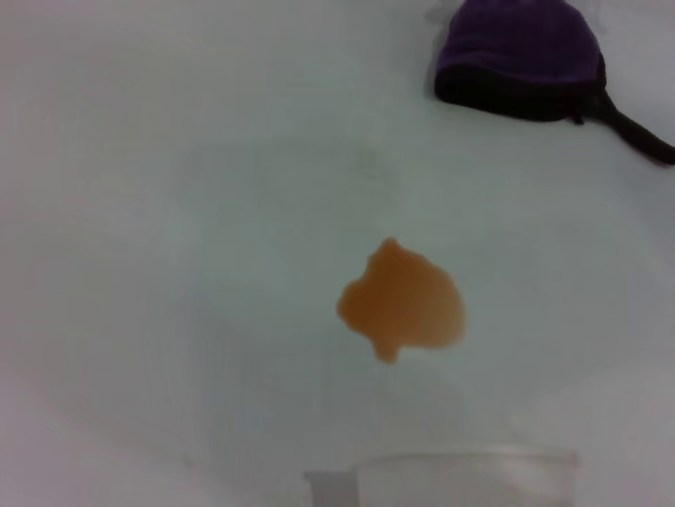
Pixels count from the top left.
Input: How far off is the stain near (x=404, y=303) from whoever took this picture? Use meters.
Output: Close to 0.277 m.
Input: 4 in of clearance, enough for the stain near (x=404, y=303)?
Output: yes
